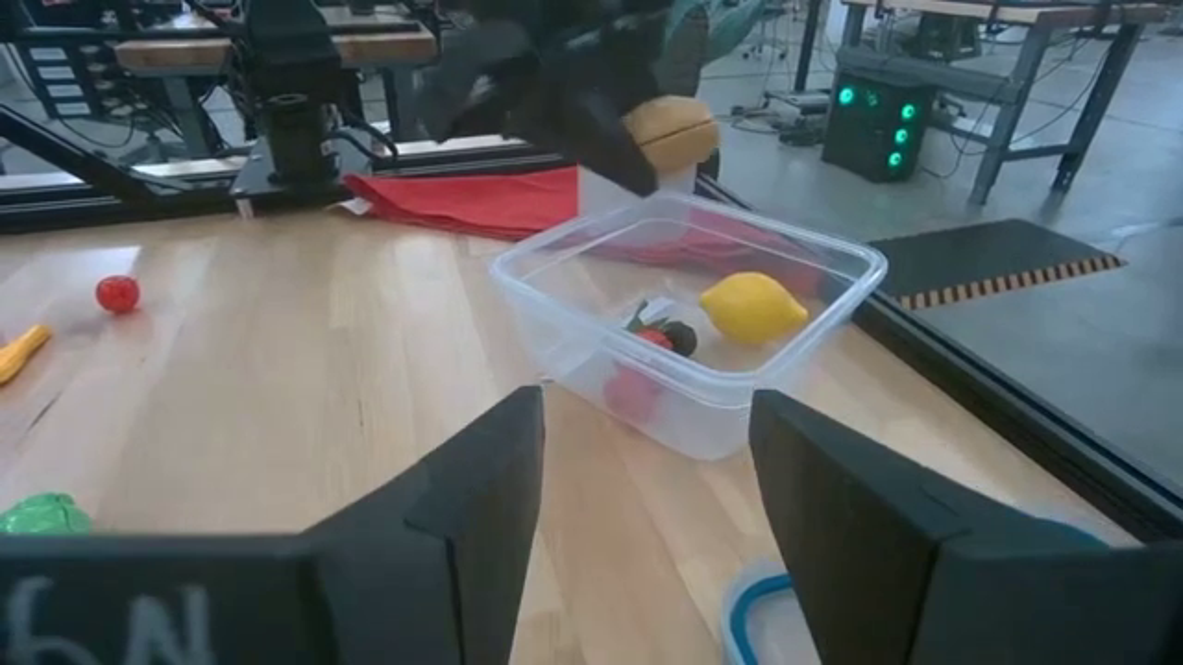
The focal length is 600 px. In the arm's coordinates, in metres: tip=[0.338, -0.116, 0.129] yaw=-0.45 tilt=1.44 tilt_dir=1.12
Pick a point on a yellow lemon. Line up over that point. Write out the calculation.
Yellow lemon: pixel (749, 305)
Spot straight below the gripper: below the picture
Error right in the picture ≈ 0.084 m
Error up in the picture ≈ 0.235 m
Picture right, in the arm's axes = (cos(yaw), sin(yaw)) = (cos(-0.45), sin(-0.45)) = (0.900, -0.435)
Picture up, in the arm's axes = (-sin(yaw), cos(yaw)) = (0.435, 0.900)
Move = error right * picture right + error up * picture up = 0.084 * (0.900, -0.435) + 0.235 * (0.435, 0.900) = (0.178, 0.175) m
Goal = tip + move = (0.338, -0.116) + (0.178, 0.175) = (0.516, 0.059) m
Length of the move = sqrt(0.178^2 + 0.175^2) = 0.250 m
Lined up to begin with (within 0.02 m)? 0.250 >= 0.02, so no
